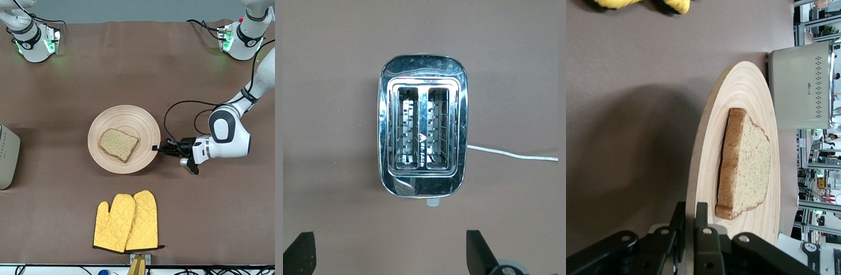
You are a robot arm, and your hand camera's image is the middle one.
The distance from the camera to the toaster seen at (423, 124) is 44 centimeters.
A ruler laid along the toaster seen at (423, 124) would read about 24 centimeters.
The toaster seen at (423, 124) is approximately 16 centimeters in width.
